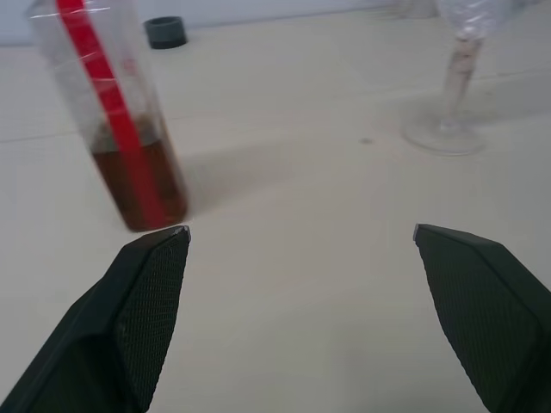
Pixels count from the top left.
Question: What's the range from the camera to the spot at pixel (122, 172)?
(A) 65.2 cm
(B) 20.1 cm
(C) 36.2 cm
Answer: (B)

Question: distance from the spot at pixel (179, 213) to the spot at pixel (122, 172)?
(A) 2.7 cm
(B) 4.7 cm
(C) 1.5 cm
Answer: (B)

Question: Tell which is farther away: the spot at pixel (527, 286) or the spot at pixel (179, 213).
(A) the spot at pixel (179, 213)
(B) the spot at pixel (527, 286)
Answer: (A)

